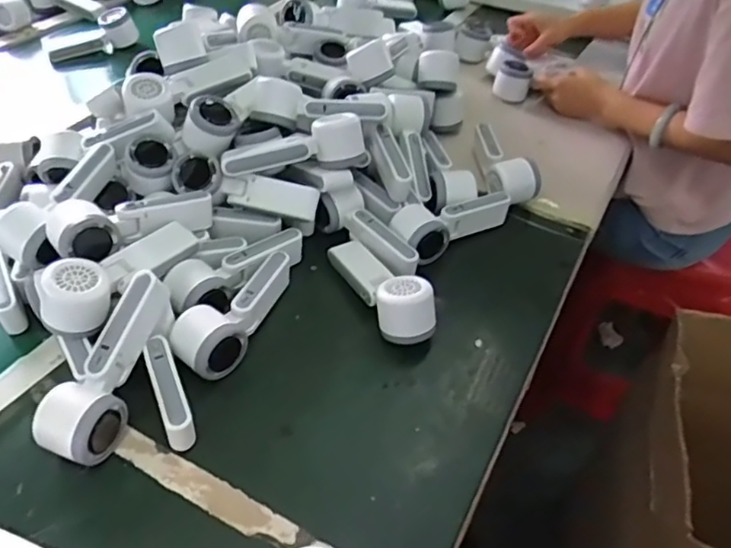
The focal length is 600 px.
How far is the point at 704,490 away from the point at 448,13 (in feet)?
3.521

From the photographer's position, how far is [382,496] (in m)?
0.515

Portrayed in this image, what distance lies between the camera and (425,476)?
52.5 centimetres

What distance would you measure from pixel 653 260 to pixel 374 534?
791mm

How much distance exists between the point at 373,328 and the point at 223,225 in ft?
0.704

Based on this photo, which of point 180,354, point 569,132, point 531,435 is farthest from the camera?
point 531,435

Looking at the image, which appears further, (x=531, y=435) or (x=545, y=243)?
(x=531, y=435)

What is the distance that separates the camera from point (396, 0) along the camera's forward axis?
128.8 cm

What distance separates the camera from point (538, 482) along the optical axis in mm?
1299

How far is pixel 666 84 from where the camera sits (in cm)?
87.1

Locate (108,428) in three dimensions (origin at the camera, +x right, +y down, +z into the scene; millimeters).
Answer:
(-220, 133, 510)

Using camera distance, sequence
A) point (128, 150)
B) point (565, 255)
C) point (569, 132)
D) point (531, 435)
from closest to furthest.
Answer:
1. point (128, 150)
2. point (565, 255)
3. point (569, 132)
4. point (531, 435)

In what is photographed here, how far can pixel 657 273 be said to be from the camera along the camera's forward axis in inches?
43.33

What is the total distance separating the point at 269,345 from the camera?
623 millimetres

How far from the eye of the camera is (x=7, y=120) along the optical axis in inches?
62.68

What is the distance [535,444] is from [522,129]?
30.43 inches

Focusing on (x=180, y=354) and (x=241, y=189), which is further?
(x=241, y=189)

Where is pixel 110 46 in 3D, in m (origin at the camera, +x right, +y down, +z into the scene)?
(-0.475, -0.424, 1.108)

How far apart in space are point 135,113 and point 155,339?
12.01 inches

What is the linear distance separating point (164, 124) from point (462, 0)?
31.89 inches

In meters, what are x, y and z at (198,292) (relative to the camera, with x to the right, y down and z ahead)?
(-0.169, 0.019, 0.603)

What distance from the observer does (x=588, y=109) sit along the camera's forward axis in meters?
0.986

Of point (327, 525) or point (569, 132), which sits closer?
point (327, 525)
